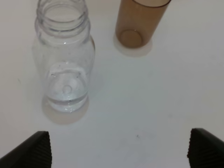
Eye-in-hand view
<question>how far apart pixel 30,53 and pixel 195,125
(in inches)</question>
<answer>10 inches</answer>
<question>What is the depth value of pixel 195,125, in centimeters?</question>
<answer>Close to 30 centimeters.</answer>
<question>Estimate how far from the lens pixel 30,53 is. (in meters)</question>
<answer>I'd say 0.33 meters.</answer>
